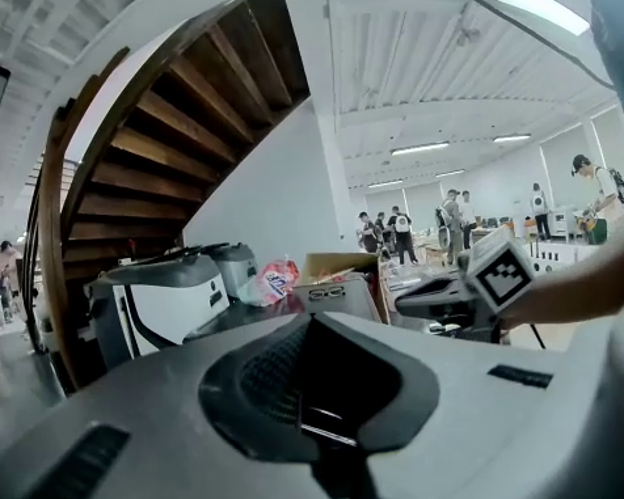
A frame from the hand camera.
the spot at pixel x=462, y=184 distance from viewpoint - 182.0 in
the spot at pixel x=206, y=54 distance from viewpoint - 28.7 in
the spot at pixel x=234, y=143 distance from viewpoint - 65.4 in
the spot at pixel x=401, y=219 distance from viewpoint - 189.6 in
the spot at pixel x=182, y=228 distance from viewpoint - 79.1 in
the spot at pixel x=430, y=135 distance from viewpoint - 124.3 in
